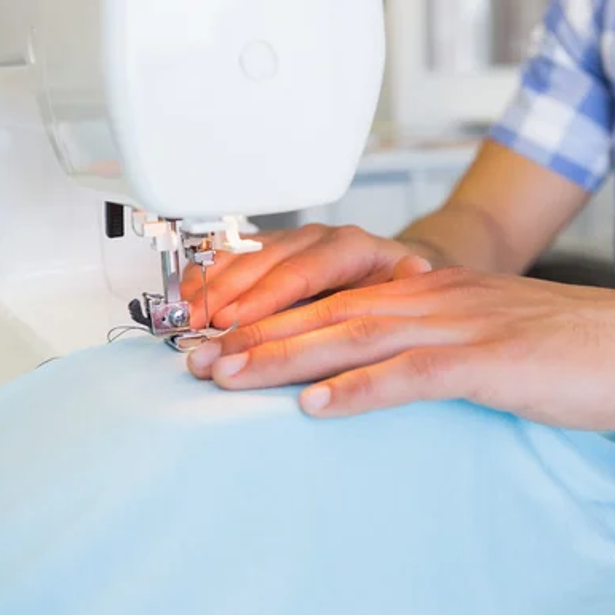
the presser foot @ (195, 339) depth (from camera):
557 mm.
